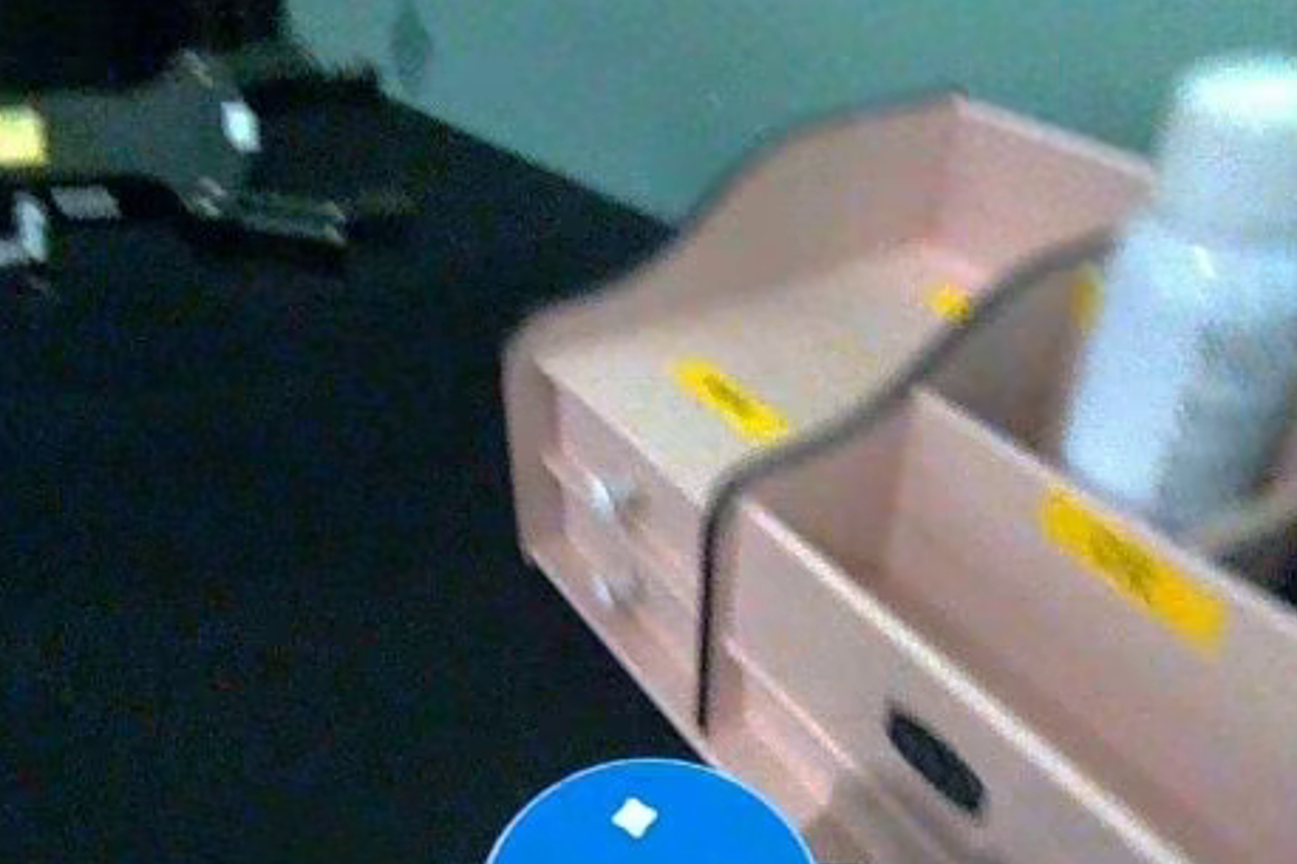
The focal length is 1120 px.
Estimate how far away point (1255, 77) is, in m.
0.218
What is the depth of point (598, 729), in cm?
35.1
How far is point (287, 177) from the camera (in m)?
0.747
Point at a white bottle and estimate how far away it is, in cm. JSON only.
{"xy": [1219, 270], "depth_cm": 22.7}
